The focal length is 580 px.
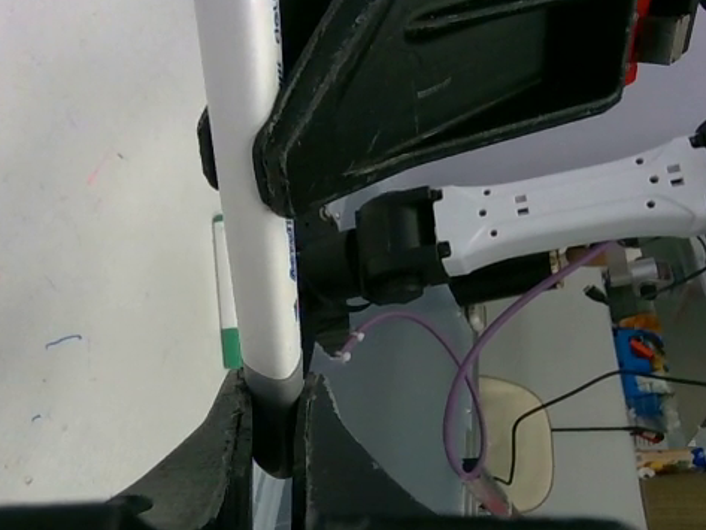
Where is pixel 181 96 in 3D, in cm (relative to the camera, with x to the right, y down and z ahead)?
(-13.8, -13.5, 46.4)

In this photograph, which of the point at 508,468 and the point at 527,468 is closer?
the point at 508,468

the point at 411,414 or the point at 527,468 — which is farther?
the point at 527,468

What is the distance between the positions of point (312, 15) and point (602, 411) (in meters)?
2.964

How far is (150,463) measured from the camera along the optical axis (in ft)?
1.163

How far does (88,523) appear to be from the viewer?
0.119ft

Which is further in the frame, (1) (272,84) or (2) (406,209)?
(2) (406,209)

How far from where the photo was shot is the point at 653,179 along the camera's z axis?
415mm

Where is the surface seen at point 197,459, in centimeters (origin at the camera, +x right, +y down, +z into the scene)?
(-2.4, 3.0, 8.8)

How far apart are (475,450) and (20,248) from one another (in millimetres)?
803

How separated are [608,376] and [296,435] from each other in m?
2.989

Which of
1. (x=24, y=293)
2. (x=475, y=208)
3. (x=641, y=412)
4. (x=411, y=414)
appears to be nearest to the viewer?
(x=24, y=293)

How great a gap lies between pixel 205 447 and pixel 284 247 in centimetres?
3.7

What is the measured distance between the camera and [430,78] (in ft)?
0.339

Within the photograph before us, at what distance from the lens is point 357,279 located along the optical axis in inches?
20.05

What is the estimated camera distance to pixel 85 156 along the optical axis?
1.185 ft

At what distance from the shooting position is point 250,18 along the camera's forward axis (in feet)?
0.279

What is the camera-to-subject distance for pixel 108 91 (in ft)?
1.284

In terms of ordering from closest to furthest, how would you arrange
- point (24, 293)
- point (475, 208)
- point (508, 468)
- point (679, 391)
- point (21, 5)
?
point (24, 293)
point (21, 5)
point (475, 208)
point (679, 391)
point (508, 468)

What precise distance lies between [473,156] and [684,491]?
2.156 m

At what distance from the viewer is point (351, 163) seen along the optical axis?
0.326 feet

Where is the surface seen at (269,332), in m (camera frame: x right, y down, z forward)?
(-0.016, 0.013, 0.112)

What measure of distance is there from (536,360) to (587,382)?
262 millimetres
